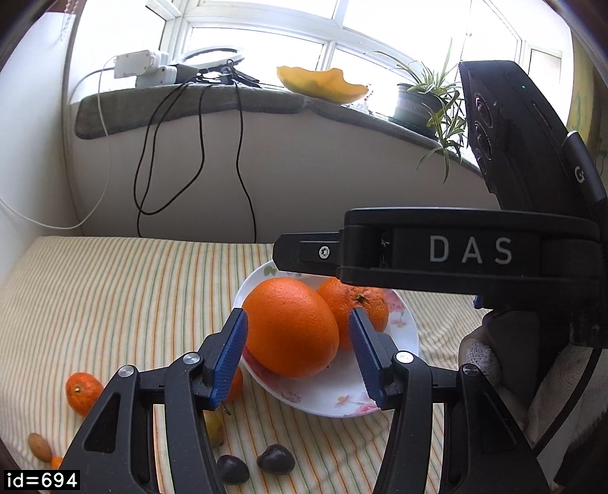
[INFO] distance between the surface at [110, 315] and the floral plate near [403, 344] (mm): 294
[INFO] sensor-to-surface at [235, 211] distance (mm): 427
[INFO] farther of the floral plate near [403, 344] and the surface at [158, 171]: surface at [158, 171]
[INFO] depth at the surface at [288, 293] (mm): 151
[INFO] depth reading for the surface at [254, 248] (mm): 300
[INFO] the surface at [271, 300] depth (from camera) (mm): 147
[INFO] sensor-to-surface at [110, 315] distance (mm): 170
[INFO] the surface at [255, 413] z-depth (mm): 149
